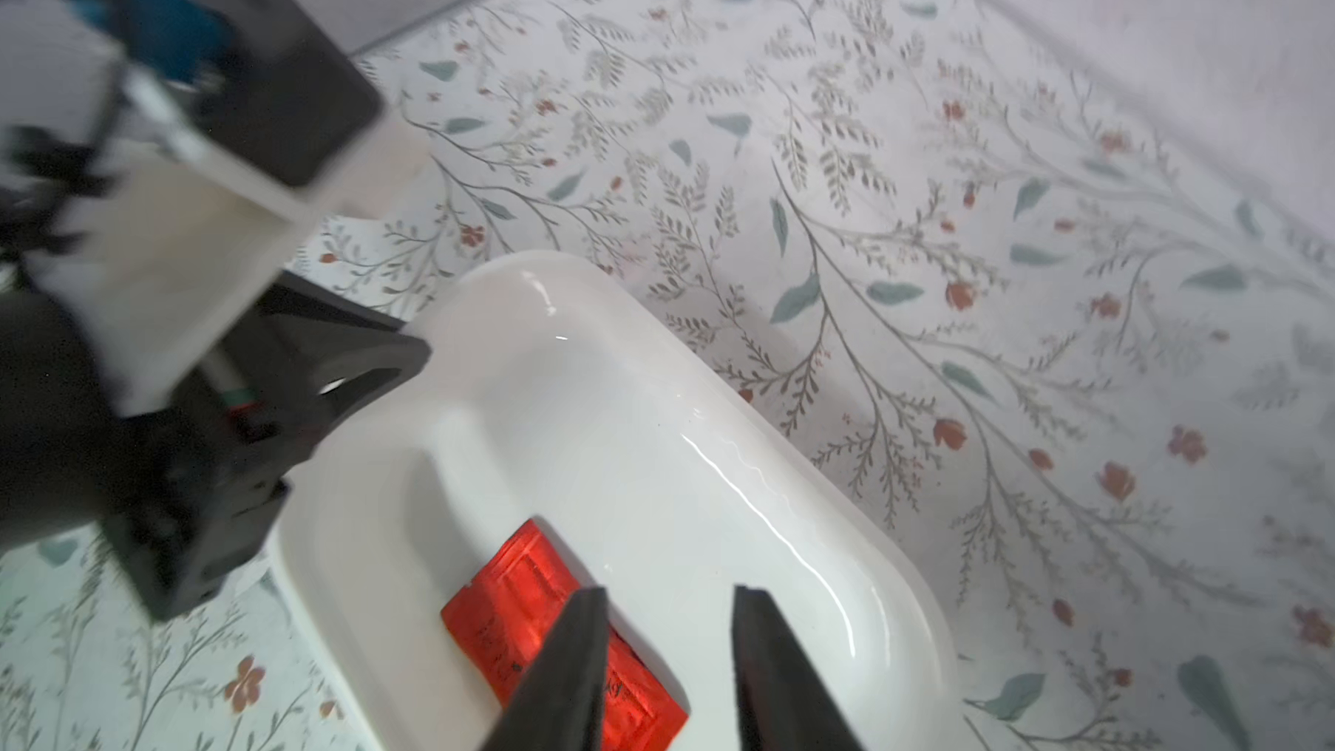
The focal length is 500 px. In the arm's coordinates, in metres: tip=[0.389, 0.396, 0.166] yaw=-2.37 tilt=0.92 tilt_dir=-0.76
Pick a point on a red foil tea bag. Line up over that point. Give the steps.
Red foil tea bag: at (499, 616)
Spot straight below the gripper: (689, 609)
Gap right in the image ≈ -0.084 m
Gap up in the image ≈ -0.003 m
Image right, in the arm's axes = (cos(yaw), sin(yaw)) = (cos(-2.37), sin(-2.37)) = (-0.717, -0.697)
Image up, in the arm's axes = (-sin(yaw), cos(yaw)) = (0.697, -0.717)
Move = gap right · image right + gap up · image up = -0.084 · (-0.717, -0.697) + (-0.003) · (0.697, -0.717) = (0.058, 0.061) m
Goal = tip + move = (0.389, 0.396) + (0.058, 0.061) = (0.447, 0.457) m
Distance to move = √(0.058² + 0.061²) = 0.084 m
Lined up before moving (within 0.02 m)? 0.084 ≥ 0.02, so no
